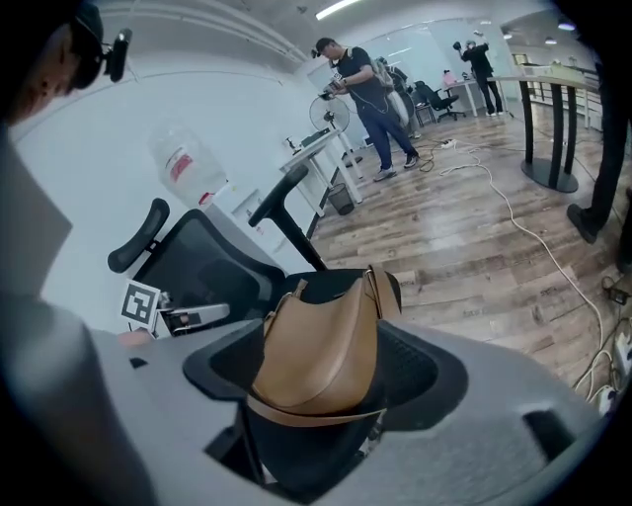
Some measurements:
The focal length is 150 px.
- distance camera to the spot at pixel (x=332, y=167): 270.0 cm
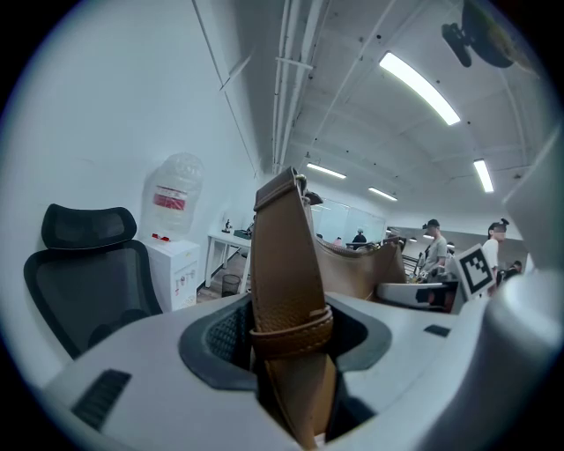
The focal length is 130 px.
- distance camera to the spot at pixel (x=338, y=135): 311.9 cm
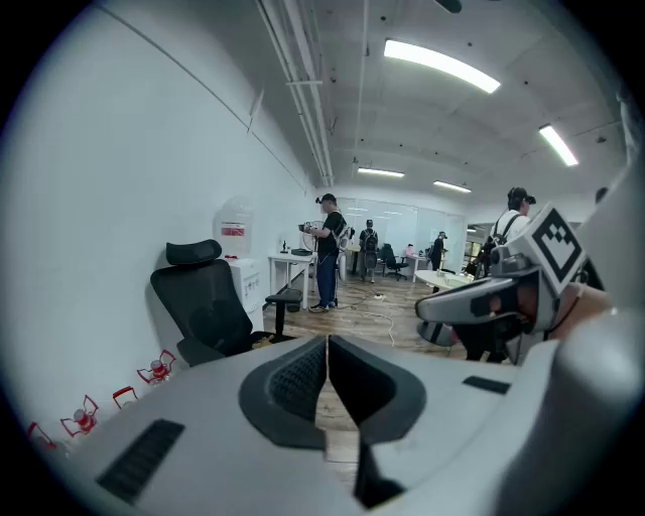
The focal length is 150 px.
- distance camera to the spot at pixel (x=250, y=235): 120.7 cm
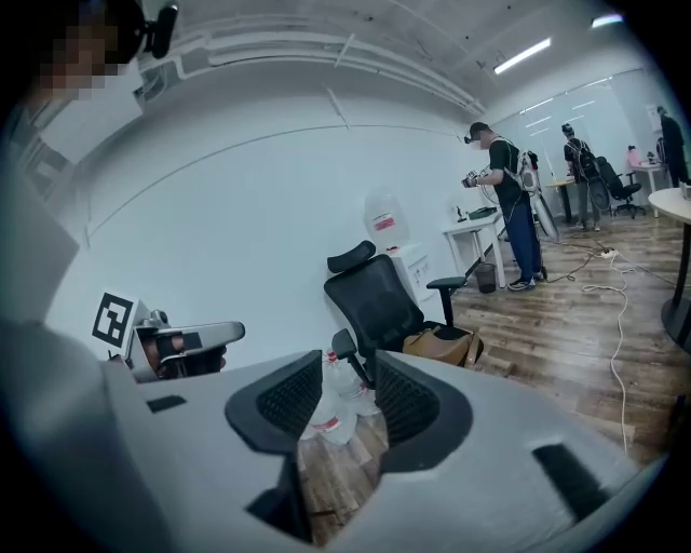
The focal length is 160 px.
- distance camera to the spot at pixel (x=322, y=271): 119.8 cm
